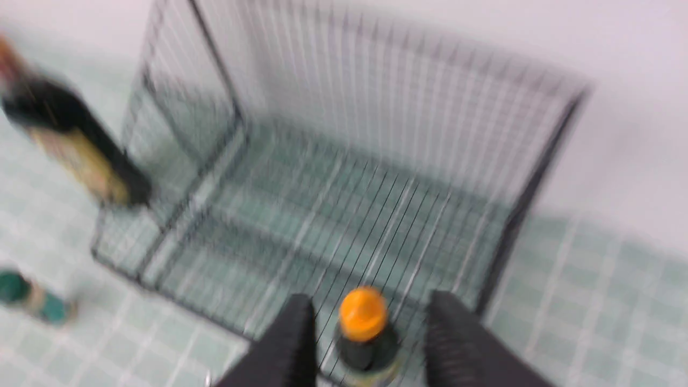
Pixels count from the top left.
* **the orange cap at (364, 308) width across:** 3.5 cm.
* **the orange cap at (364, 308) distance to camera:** 34.9 cm.
